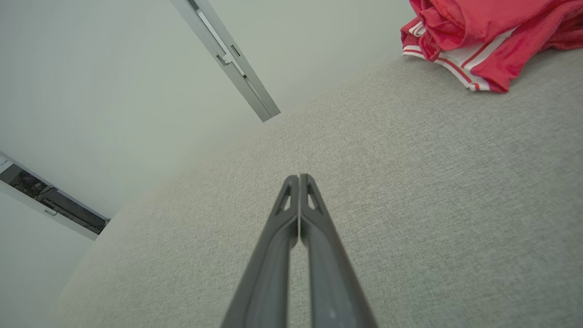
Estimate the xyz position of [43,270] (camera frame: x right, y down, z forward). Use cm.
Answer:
(-83.1, 36.9, 70.9)

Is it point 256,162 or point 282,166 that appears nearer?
point 282,166

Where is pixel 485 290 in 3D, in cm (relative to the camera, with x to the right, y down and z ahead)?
(11.7, 7.7, 12.7)

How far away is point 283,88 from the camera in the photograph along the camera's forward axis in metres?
0.749

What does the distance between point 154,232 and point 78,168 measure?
872 mm

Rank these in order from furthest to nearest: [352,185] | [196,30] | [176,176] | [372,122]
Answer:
[196,30], [176,176], [372,122], [352,185]

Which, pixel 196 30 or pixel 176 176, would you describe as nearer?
pixel 176 176

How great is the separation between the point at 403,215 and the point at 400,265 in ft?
0.130

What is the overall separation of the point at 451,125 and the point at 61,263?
3.904 ft

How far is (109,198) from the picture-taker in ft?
3.413

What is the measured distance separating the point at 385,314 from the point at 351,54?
27.75 inches

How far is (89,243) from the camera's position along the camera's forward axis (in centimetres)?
87.7

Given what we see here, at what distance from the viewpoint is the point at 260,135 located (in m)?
0.423

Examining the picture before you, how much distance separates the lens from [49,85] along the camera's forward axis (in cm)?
70.8

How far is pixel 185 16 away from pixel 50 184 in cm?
99.7

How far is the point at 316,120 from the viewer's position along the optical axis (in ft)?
1.134

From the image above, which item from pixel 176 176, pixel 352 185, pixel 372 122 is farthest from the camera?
pixel 176 176

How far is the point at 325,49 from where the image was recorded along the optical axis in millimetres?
677

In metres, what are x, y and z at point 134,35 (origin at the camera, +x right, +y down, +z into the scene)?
(-0.451, -0.368, 0.636)

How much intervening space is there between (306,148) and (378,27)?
1.826 ft

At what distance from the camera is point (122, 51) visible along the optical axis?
66.1cm

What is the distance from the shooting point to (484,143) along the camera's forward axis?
182 mm

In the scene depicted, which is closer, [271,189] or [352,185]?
[352,185]
